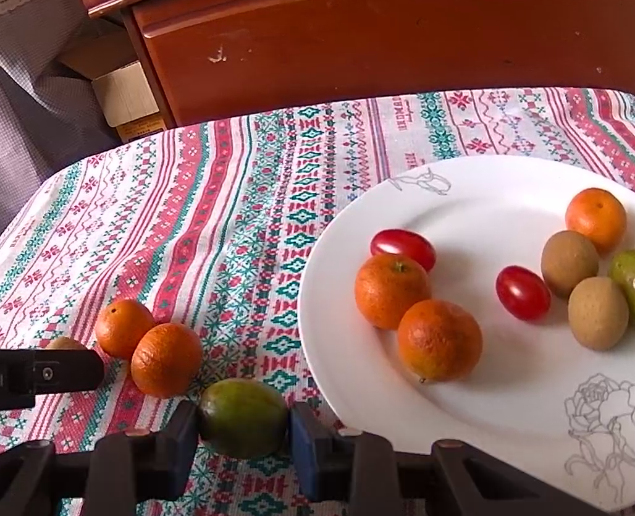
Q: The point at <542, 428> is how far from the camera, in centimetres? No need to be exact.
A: I'd say 14 centimetres.
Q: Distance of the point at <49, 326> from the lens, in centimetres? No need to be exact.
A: It's about 23 centimetres away.
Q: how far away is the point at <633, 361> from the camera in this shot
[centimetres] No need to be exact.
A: The depth is 15 centimetres.
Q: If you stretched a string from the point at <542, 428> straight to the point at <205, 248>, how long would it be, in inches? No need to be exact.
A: Somewhere around 8 inches.
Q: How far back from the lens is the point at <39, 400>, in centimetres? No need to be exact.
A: Approximately 19 centimetres.
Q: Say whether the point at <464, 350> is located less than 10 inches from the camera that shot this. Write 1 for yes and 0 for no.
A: 1
